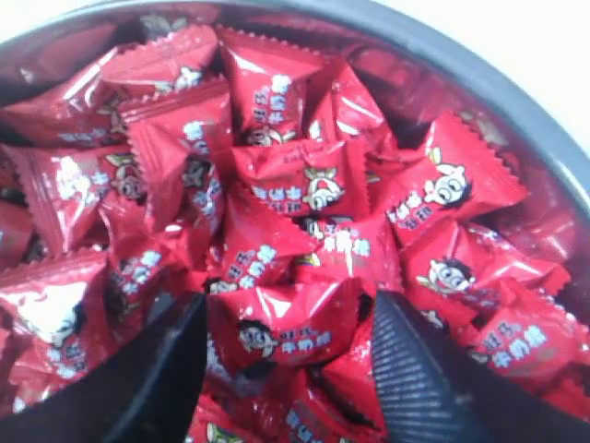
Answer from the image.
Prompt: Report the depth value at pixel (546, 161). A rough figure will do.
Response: 4 inches

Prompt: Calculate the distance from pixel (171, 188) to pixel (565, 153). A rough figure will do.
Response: 4 inches

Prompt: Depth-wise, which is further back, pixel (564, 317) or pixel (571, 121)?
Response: pixel (571, 121)

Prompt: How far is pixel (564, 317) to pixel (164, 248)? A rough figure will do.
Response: 4 inches

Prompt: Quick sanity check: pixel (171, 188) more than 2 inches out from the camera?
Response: yep

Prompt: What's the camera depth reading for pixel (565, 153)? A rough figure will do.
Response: 4 inches

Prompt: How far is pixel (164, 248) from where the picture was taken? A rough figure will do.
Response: 5 inches

